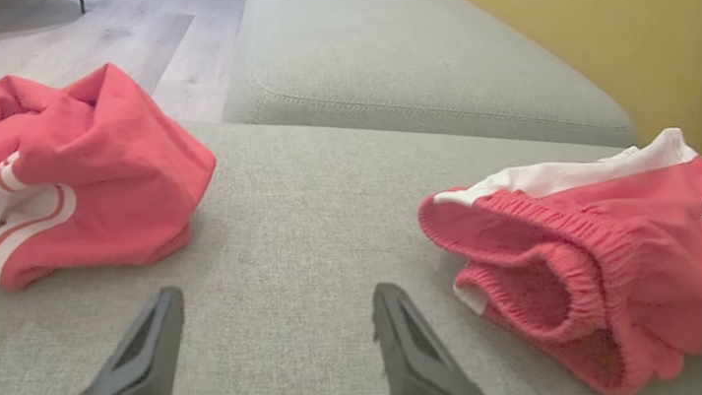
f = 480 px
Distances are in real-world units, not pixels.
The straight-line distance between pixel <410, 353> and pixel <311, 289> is 16.4 centimetres.
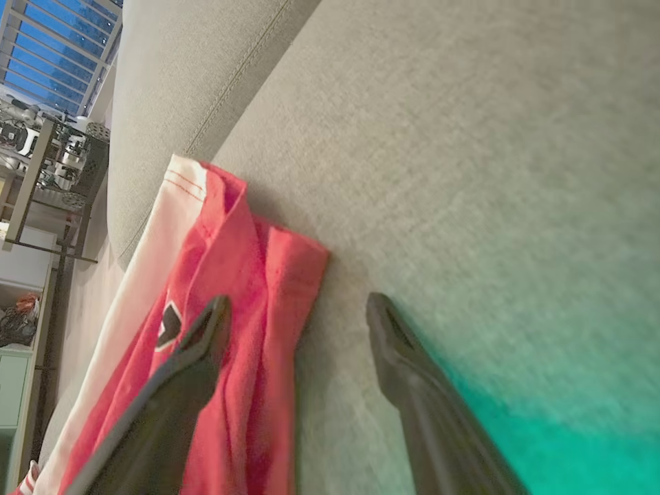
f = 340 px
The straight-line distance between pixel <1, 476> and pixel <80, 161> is 187.1 centimetres.
